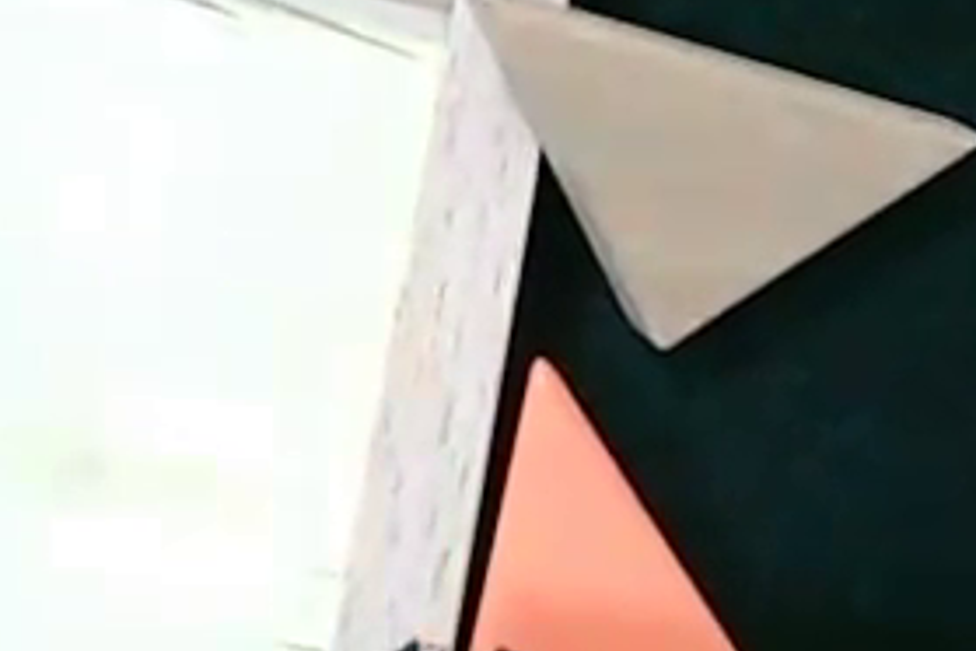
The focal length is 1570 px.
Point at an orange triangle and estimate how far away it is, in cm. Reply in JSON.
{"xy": [589, 596], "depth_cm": 14.2}
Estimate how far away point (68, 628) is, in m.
0.139
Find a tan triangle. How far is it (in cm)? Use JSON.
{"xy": [715, 169], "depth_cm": 14.1}
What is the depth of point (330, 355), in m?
0.141
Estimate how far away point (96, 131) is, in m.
0.141
